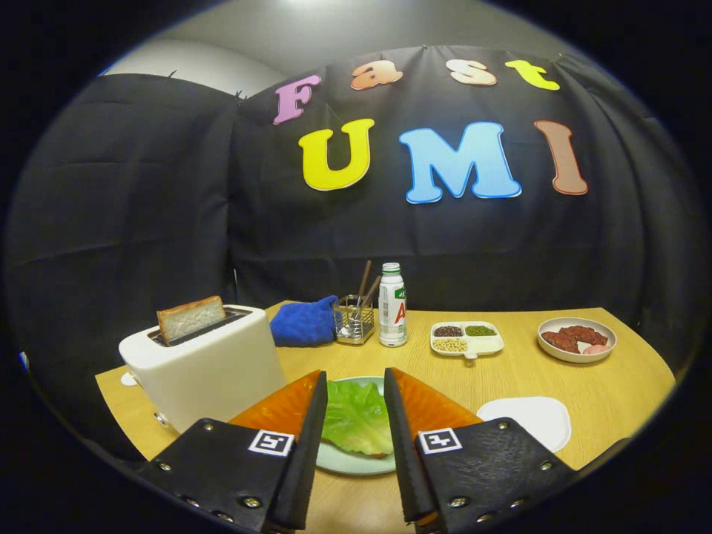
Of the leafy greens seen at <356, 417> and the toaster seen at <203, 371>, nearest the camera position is the toaster.
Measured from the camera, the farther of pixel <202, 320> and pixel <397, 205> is pixel <397, 205>.
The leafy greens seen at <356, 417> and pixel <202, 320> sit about 262 millimeters from each other.
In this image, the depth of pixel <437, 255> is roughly 696 millimeters.
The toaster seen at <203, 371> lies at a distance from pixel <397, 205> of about 696 millimeters.
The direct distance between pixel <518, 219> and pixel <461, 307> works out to 351 millimeters.
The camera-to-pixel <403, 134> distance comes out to 680 millimeters.
